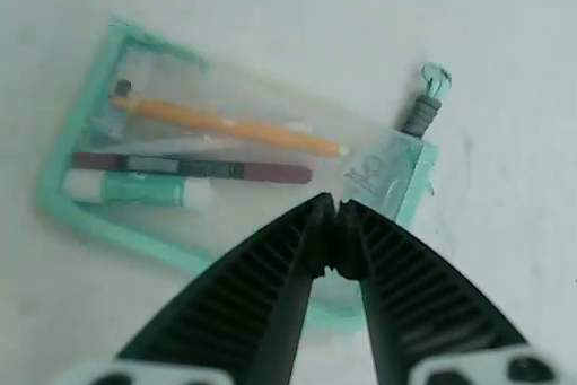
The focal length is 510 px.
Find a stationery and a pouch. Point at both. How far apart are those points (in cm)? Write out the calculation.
Stationery: pixel (226, 128), depth ≈ 32.7 cm
Pouch: pixel (384, 169), depth ≈ 33.0 cm
Gap across the image ≈ 10.5 cm
Depth gap = 33.0 - 32.7 = 0.3 cm
Distance = √(gap across the image² + depth gap²) = √(10.5² + 0.3²) = 10.5 cm
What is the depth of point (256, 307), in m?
0.099
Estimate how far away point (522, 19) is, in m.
0.360
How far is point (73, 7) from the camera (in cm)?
34.3
